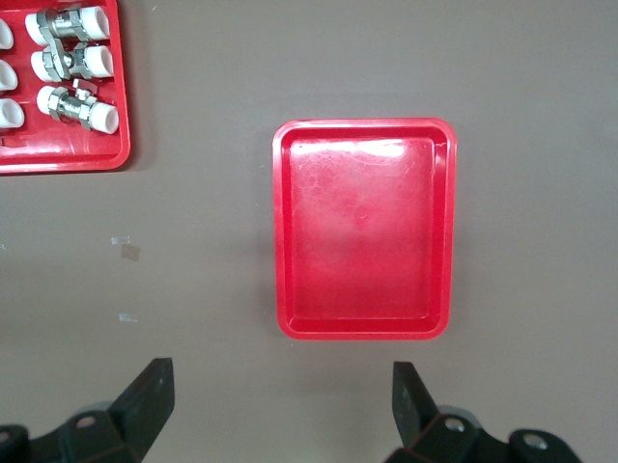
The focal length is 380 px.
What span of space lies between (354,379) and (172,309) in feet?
1.06

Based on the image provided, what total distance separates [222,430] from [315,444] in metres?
0.16

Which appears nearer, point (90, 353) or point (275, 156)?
point (275, 156)

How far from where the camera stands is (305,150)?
1.851ft

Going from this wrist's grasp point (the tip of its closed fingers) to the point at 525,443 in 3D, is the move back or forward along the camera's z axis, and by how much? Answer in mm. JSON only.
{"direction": "back", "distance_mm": 68}

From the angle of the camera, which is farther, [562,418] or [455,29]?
[562,418]

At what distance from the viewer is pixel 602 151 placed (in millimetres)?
547

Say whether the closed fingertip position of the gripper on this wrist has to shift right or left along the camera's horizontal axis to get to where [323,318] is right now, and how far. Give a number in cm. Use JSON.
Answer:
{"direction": "right", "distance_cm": 3.1}

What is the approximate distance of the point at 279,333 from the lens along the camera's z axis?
611 millimetres

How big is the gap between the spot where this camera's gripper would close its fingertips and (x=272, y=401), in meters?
0.52

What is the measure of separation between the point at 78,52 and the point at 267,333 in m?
0.50

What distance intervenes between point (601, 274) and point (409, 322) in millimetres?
305

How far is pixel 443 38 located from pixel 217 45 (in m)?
0.33

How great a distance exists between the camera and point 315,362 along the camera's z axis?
61.6 cm

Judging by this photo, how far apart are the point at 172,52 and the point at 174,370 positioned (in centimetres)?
50.9

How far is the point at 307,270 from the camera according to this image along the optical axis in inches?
23.27

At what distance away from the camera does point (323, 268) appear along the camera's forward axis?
0.59 metres

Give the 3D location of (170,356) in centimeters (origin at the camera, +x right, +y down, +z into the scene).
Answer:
(-23.7, 20.8, 62.5)

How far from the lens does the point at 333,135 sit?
21.75 inches

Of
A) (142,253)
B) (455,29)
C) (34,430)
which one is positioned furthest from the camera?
(34,430)

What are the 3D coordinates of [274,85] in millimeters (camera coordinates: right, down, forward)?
(-54, -220, 553)

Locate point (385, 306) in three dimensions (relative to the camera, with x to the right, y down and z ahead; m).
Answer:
(0.118, 0.116, 0.594)

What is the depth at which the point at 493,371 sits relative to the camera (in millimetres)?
605

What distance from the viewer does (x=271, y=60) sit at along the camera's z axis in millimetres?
548

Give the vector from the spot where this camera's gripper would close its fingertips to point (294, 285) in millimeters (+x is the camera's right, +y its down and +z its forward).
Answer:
(-15, 24, 431)

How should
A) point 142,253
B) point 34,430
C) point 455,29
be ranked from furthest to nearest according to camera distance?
point 34,430 → point 142,253 → point 455,29
